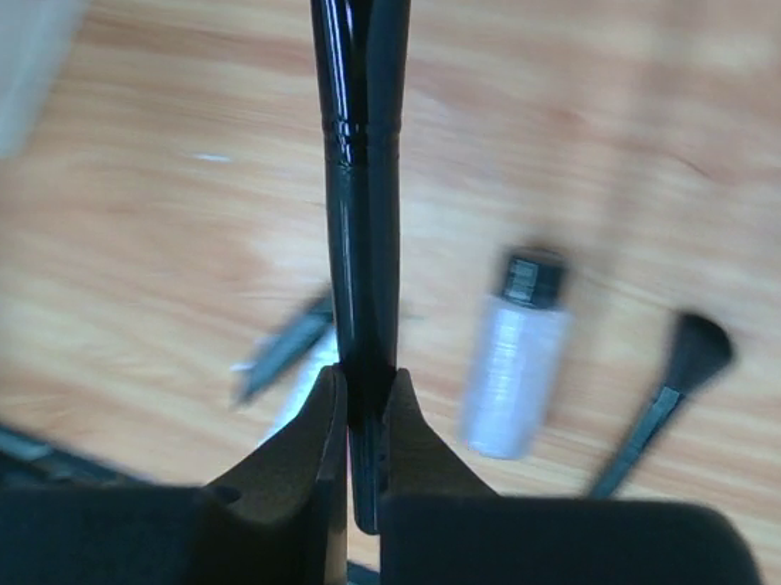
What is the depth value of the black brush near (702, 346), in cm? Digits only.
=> 25.2
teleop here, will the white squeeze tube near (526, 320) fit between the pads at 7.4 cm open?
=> yes
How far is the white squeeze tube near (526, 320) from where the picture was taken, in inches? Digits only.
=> 9.9
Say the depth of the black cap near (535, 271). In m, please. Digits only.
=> 0.250
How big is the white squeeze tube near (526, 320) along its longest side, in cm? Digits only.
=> 9.4
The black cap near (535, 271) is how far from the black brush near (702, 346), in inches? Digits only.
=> 3.0
